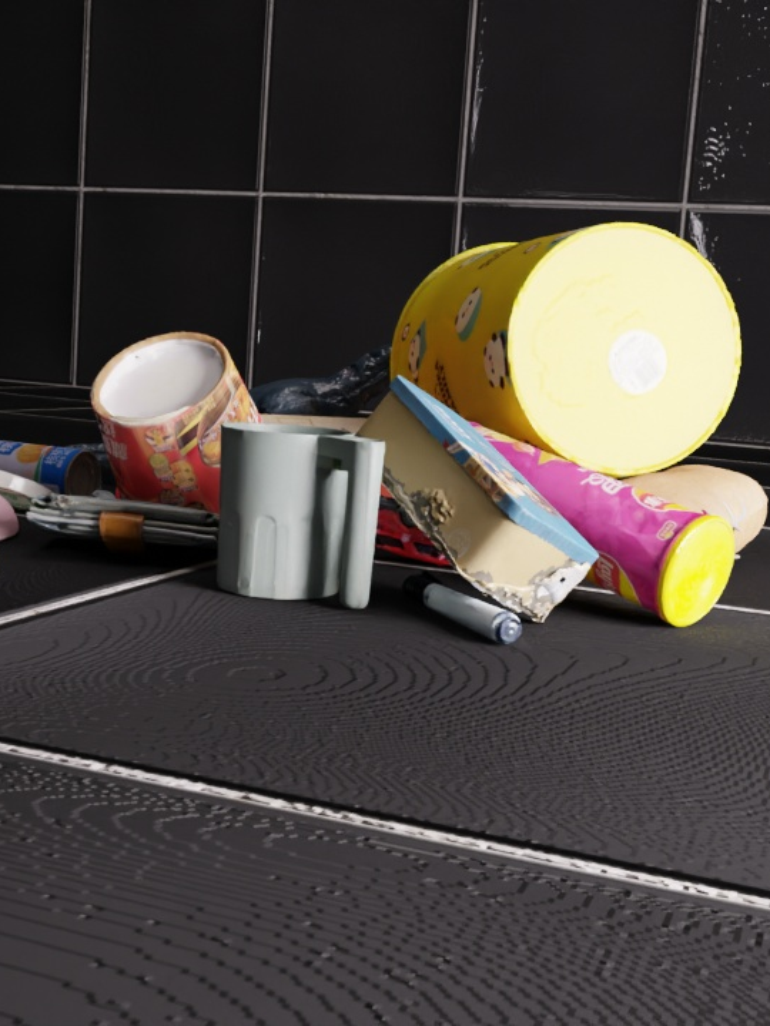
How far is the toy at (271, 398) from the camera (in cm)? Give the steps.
Edges: (99, 466), (383, 377)
Actual span parallel to the image plane ≈ 28.3 cm
Apparent span = √((383 - 99)² + (466 - 377)²) = 298 px
Focal length ≈ 1310 px
Depth = focal length · actual span / apparent span = 1310 · 28.3 / 298 = 124.4 cm
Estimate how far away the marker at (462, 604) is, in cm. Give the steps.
Edges: (405, 579), (521, 636)
Actual span parallel to the image plane ≈ 7.5 cm
Apparent span = √((521 - 405)² + (636 - 579)²) = 129 px
Depth = focal length · actual span / apparent span = 1310 · 7.5 / 129 = 76.2 cm
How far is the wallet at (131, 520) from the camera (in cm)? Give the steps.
Edges: (21, 514), (217, 540)
Actual span parallel to the image plane ≈ 13.9 cm
Apparent span = √((217 - 21)² + (540 - 514)²) = 198 px
Depth = focal length · actual span / apparent span = 1310 · 13.9 / 198 = 92.0 cm
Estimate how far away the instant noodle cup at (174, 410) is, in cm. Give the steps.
Edges: (181, 331), (181, 505)
Actual span parallel to the image plane ≈ 13.5 cm
Apparent span = 505 - 331 = 174 px
Depth = focal length · actual span / apparent span = 1310 · 13.5 / 174 = 101.6 cm
